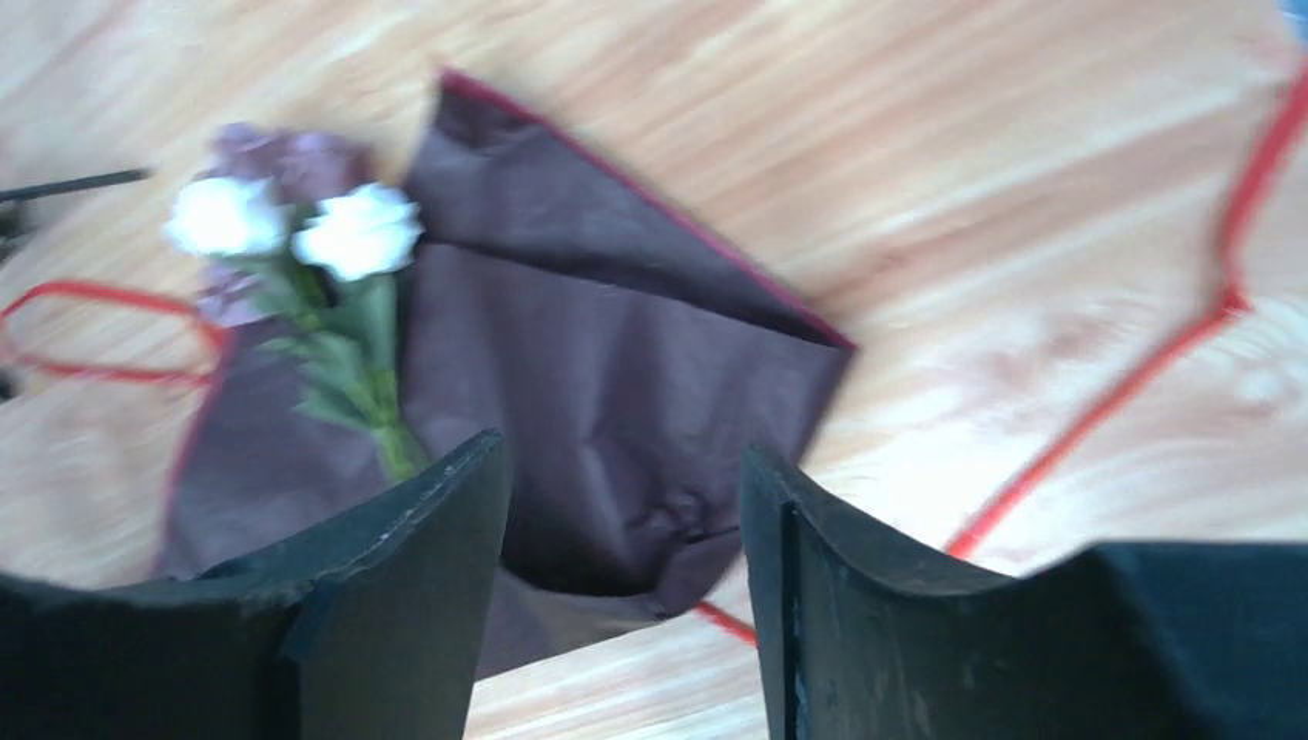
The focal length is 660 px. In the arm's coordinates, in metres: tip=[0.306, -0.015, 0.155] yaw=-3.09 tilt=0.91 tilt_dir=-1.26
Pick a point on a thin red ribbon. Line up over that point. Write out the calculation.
Thin red ribbon: at (1256, 181)
Going straight down, the gripper lands at: (732, 409)
Error right in the image ≈ 0.177 m
Error up in the image ≈ 0.080 m
Image right, in the arm's axes = (cos(yaw), sin(yaw)) = (cos(-3.09), sin(-3.09)) = (-0.999, -0.052)
Image up, in the arm's axes = (-sin(yaw), cos(yaw)) = (0.052, -0.999)
Move = error right · image right + error up · image up = 0.177 · (-0.999, -0.052) + 0.080 · (0.052, -0.999) = (-0.173, -0.089) m
Target = tip + move = (0.306, -0.015) + (-0.173, -0.089) = (0.133, -0.104) m
Distance to move = √((-0.173)² + (-0.089)²) = 0.195 m
Already lined up (within 0.02 m)? 0.195 ≥ 0.02, so no
